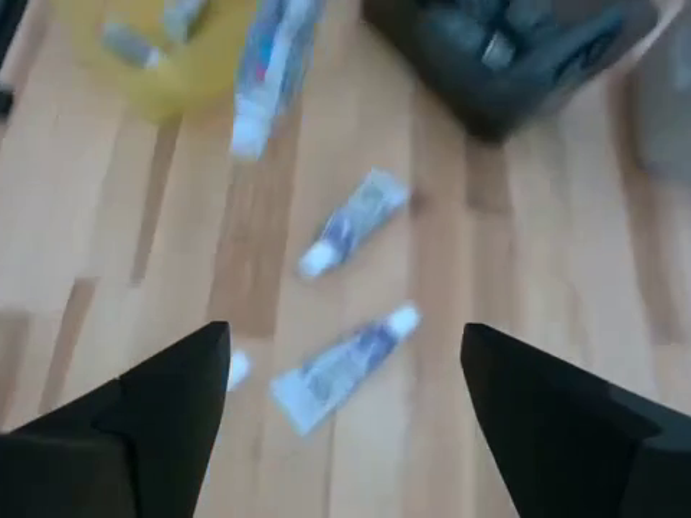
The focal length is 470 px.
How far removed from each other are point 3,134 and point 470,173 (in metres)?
0.349

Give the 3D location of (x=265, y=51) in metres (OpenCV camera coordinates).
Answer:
(-0.034, -0.087, 0.194)

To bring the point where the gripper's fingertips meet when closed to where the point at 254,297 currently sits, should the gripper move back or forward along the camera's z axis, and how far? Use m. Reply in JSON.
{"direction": "forward", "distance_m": 0.198}

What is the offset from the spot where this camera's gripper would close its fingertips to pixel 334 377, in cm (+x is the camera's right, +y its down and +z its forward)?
(-0.7, 5.4, 17.9)

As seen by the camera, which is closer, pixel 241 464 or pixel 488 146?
pixel 241 464

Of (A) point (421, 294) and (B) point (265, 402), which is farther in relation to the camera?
(A) point (421, 294)

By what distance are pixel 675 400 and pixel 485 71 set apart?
26.1 centimetres

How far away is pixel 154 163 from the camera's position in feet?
1.079

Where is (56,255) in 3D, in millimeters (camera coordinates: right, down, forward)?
(-191, -2, 292)

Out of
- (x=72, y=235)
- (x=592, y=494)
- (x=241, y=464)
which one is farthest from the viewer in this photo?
(x=72, y=235)

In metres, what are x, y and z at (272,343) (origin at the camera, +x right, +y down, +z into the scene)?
(-0.047, 0.054, 0.299)

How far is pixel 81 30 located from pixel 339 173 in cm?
21.4

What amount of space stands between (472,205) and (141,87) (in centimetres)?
25.3

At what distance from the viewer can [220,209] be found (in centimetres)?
32.6

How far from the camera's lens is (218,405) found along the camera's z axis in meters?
0.095

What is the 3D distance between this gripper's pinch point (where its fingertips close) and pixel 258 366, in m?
0.197

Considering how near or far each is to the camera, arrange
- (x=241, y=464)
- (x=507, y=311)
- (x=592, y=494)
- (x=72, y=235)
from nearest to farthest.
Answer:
1. (x=592, y=494)
2. (x=241, y=464)
3. (x=72, y=235)
4. (x=507, y=311)

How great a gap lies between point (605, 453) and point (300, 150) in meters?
0.317

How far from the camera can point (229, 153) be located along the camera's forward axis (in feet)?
1.125

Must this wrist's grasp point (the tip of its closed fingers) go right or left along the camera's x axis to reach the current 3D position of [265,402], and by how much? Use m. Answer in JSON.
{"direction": "left", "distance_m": 0.050}

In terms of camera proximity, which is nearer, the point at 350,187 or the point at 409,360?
the point at 409,360

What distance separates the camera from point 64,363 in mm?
270

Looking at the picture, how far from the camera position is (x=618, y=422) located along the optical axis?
6.5 centimetres

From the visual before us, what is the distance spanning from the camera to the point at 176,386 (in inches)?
2.84

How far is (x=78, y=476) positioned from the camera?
1.82 inches

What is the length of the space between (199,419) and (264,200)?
26.4cm

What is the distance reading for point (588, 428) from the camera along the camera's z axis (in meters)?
0.069
